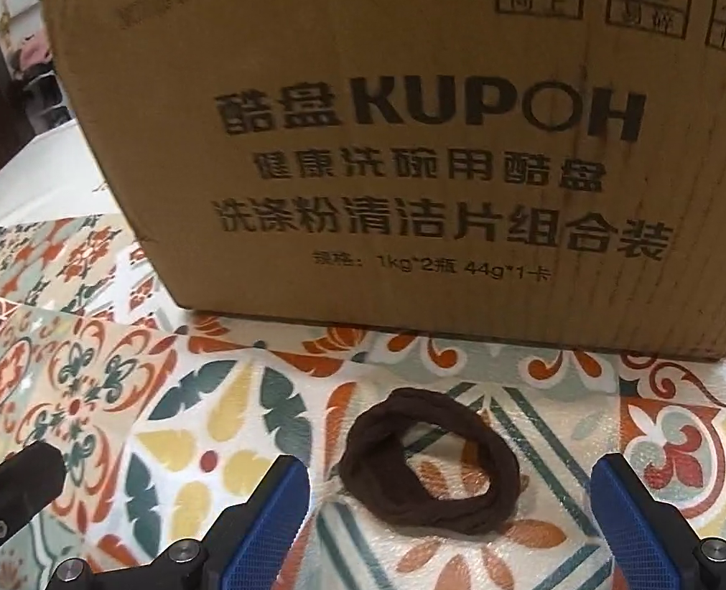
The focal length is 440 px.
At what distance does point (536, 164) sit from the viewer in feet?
0.31

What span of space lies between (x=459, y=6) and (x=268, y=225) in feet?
0.28

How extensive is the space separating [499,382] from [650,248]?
0.224 feet

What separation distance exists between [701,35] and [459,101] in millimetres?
54

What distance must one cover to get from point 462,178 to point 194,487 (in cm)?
13.2

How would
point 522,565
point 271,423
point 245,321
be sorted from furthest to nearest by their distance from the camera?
point 245,321
point 271,423
point 522,565

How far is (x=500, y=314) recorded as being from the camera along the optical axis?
0.452ft

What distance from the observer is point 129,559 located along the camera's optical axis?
123 mm

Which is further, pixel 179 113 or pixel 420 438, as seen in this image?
pixel 420 438

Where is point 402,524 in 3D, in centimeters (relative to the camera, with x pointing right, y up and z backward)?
(0.9, -6.5, -11.5)

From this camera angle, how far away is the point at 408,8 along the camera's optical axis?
76 millimetres

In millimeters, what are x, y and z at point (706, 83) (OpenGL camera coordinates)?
(67, 47, -63)

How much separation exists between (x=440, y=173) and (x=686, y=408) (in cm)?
11.4

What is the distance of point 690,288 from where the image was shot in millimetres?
103

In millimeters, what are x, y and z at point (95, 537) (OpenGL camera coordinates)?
(-110, -87, -131)

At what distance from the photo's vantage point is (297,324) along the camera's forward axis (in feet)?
0.59

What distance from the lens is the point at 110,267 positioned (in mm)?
248

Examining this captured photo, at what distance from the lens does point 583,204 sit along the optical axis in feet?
0.32

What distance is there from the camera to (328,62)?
3.58 inches

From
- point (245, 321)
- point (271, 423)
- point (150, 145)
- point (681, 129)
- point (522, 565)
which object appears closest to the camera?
point (681, 129)

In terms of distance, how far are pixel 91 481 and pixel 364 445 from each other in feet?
0.41

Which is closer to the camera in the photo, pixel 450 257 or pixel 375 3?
pixel 375 3

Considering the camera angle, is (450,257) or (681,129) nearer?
(681,129)
